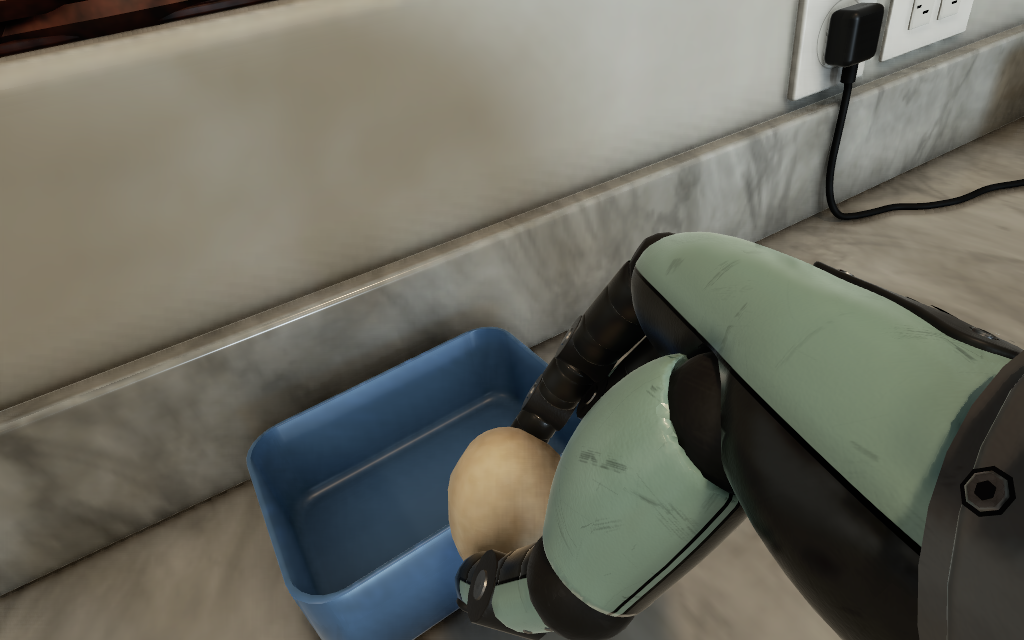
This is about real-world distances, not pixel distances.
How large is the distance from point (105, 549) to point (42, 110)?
243 millimetres

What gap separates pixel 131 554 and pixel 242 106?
25.9 cm

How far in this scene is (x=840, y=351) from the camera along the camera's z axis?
0.226 feet

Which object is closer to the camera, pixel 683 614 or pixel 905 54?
pixel 683 614

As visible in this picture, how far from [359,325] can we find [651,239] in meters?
0.246

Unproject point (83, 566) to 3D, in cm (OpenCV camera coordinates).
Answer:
(-24.5, 14.1, 32.8)

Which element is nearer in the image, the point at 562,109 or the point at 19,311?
the point at 19,311

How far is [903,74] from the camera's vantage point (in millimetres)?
507

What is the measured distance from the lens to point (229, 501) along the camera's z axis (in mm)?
352

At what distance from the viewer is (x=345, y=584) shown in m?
0.291

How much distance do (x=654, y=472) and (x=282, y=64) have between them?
0.284 metres

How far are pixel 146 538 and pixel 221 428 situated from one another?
79mm

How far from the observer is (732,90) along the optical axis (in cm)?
43.8

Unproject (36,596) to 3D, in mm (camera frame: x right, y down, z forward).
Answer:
(-262, 152, 316)

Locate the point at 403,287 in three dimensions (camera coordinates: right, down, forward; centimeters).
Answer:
(-6.7, -2.0, 35.2)

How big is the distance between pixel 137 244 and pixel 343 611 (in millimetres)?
207

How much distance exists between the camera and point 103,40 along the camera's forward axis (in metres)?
0.261

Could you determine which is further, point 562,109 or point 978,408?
point 562,109

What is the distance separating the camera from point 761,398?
73 millimetres

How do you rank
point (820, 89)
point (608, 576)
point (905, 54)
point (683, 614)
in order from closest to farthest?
point (608, 576) < point (683, 614) < point (820, 89) < point (905, 54)

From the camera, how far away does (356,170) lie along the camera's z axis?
1.075 feet

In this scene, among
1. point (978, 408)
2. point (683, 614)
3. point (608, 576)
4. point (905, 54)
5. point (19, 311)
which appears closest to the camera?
point (978, 408)

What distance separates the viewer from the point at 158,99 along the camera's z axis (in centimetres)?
26.8
